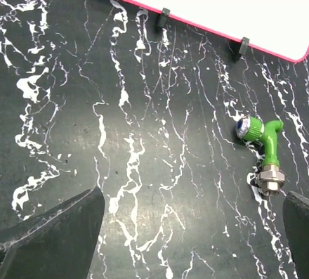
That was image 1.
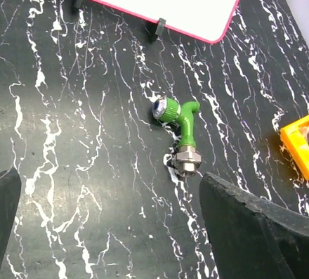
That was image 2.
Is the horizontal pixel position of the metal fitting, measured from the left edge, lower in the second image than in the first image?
yes
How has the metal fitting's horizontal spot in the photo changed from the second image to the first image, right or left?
right
